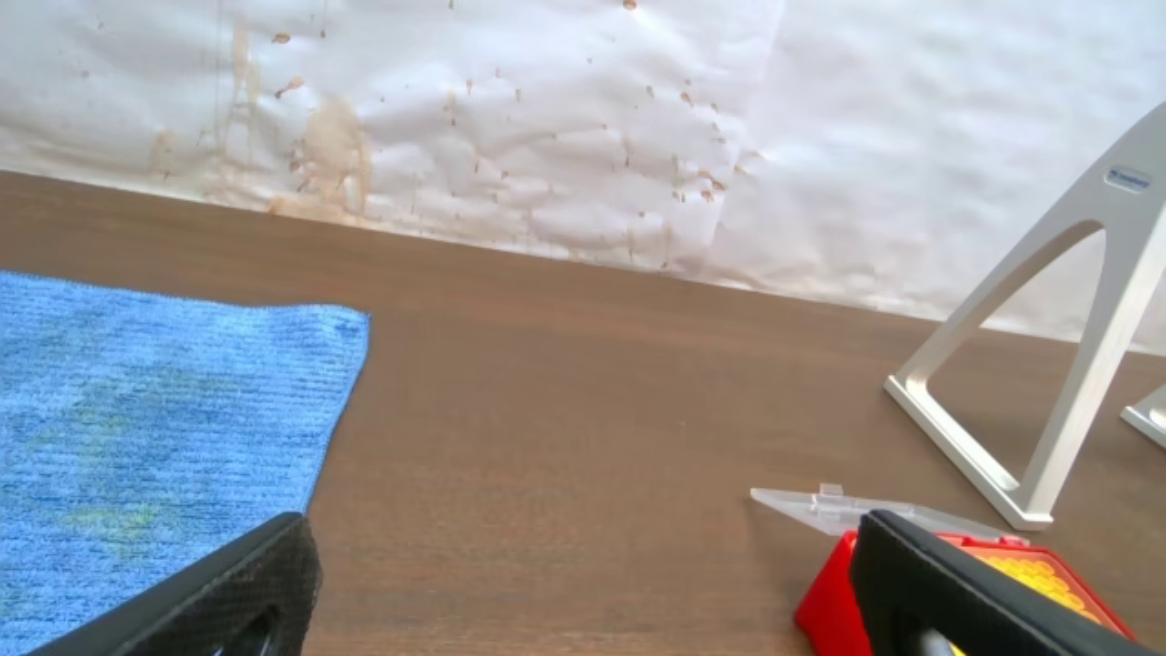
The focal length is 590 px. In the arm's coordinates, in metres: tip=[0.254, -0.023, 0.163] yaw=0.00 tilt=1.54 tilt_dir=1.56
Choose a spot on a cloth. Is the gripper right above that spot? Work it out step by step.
Cloth: at (148, 420)
Going straight down, the gripper lands: below the picture
Offset right in the picture ~ -0.204 m
Offset up in the picture ~ 0.170 m
Picture right, in the arm's axes = (cos(yaw), sin(yaw)) = (cos(0.00), sin(0.00)) = (1.000, 0.000)
Picture up, in the arm's axes = (-sin(yaw), cos(yaw)) = (0.000, 1.000)
Move = offset right * picture right + offset up * picture up = -0.204 * (1.000, 0.000) + 0.170 * (0.000, 1.000) = (-0.204, 0.170) m
Target = tip + move = (0.254, -0.023) + (-0.204, 0.170) = (0.050, 0.147) m
Distance to move = sqrt((-0.204)**2 + 0.170**2) = 0.266 m
Lined up (within 0.02 m)? 0.266 >= 0.02, so no
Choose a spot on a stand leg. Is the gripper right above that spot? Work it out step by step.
Stand leg: at (1088, 372)
Going straight down, the gripper lands: below the picture
Offset right in the picture ~ 0.334 m
Offset up in the picture ~ 0.266 m
Picture right, in the arm's axes = (cos(yaw), sin(yaw)) = (cos(0.00), sin(0.00)) = (1.000, 0.000)
Picture up, in the arm's axes = (-sin(yaw), cos(yaw)) = (0.000, 1.000)
Move = offset right * picture right + offset up * picture up = 0.334 * (1.000, 0.000) + 0.266 * (0.000, 1.000) = (0.334, 0.266) m
Target = tip + move = (0.254, -0.023) + (0.334, 0.266) = (0.588, 0.243) m
Distance to move = sqrt(0.334**2 + 0.266**2) = 0.427 m
Lined up (within 0.02 m)? 0.427 >= 0.02, so no
